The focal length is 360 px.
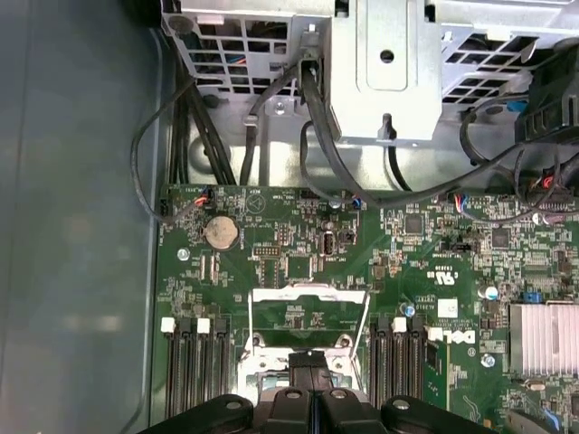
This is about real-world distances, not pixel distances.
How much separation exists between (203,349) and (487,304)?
0.595 feet

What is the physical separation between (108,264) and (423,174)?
0.20 meters

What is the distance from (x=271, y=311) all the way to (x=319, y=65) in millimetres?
143

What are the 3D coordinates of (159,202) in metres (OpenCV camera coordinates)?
(-0.078, -0.011, 0.218)

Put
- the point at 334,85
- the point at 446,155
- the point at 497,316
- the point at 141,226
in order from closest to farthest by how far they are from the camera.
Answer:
the point at 334,85 → the point at 141,226 → the point at 497,316 → the point at 446,155

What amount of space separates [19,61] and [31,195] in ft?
0.13

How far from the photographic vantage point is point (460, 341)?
0.23m

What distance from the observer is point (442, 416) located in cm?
9.7

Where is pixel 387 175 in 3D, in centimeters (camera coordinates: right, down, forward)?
(6.8, -3.1, 24.6)

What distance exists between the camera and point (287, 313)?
8.82 inches

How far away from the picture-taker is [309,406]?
0.10 m

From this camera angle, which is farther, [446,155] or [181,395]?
[446,155]

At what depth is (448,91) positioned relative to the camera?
0.741 feet

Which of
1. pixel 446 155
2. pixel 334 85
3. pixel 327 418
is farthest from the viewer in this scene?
pixel 446 155

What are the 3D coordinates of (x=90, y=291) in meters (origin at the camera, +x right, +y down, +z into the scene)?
(-0.082, 0.030, 0.149)

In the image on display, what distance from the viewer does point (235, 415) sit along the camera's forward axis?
0.310 ft

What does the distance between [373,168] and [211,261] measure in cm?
12.5

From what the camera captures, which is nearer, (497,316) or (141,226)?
(141,226)

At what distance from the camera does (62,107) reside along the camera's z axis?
12.6cm

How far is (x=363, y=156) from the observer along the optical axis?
0.25 metres

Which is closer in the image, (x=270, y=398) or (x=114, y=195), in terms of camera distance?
(x=270, y=398)

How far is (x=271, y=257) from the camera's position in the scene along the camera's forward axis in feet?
0.74

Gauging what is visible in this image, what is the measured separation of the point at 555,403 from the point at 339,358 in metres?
0.14
